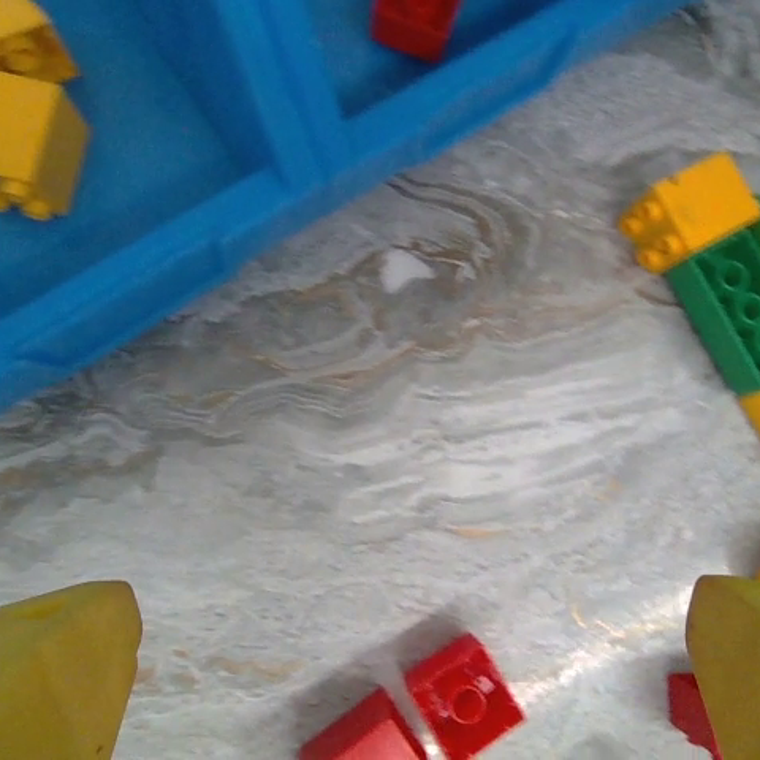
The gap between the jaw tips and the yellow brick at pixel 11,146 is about twenty-two centimetres.
